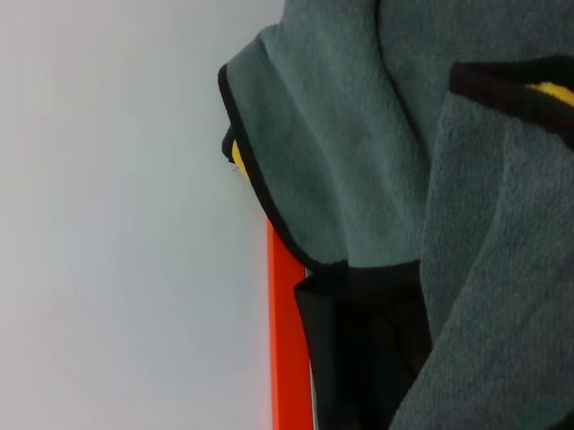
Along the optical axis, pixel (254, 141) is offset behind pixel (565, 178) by 0.171 m.
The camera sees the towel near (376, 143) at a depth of 0.241 m.
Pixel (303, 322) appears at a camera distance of 0.328 m.
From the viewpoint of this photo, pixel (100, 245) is 0.320 m away.
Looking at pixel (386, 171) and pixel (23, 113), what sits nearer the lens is pixel (386, 171).
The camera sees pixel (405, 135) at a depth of 0.226 m.
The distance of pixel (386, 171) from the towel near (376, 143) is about 0.013 m.
